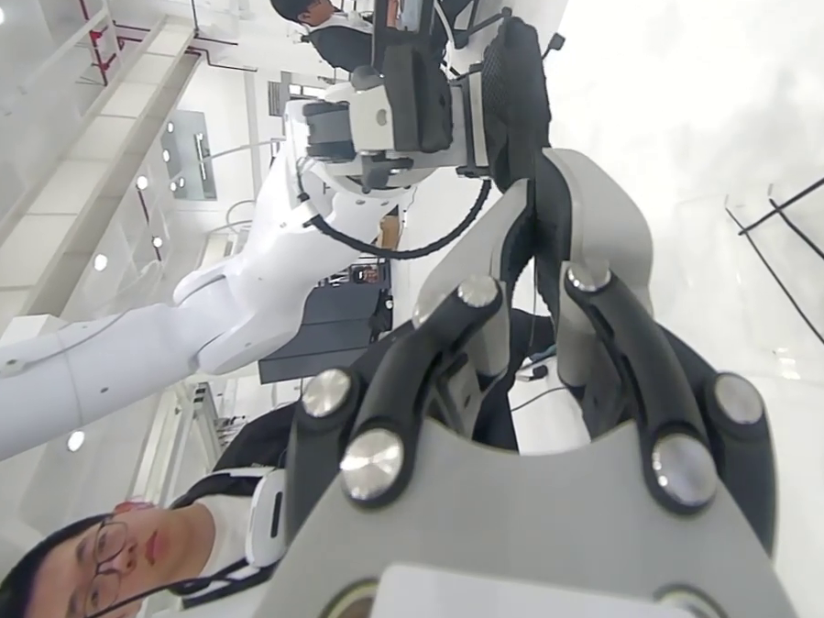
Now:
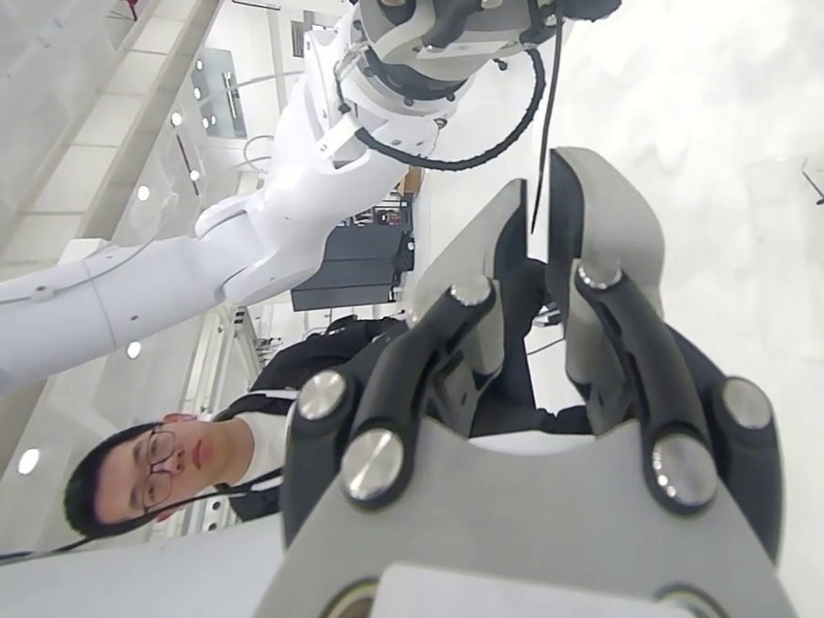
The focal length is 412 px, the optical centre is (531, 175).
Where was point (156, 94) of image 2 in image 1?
[122, 159]
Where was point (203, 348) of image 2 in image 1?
[157, 433]
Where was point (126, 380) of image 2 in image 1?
[63, 477]
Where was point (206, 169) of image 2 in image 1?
[171, 234]
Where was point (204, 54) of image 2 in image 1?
[176, 117]
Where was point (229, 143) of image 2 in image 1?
[198, 205]
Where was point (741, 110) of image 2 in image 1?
[675, 157]
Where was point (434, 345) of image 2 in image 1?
on the gripper
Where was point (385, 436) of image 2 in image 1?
on the gripper
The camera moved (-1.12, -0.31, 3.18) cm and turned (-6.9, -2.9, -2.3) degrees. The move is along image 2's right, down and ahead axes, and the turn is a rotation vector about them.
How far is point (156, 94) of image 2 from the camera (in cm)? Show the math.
Match in image 1: (122, 159)
Lens distortion: small
Without the rotation = (122, 159) rotated by (6.9, 2.9, 2.3) degrees = (158, 95)
Disparity in x = 158 - 156 = 2 px, too small to triangulate
Estimated depth ~ 481.6 cm
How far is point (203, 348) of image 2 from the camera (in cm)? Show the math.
Match in image 1: (157, 433)
Lens distortion: small
Without the rotation = (157, 433) rotated by (6.9, 2.9, 2.3) degrees = (206, 347)
Disparity in x = 206 - 203 = 3 px, too small to triangulate
Estimated depth ~ 448.3 cm
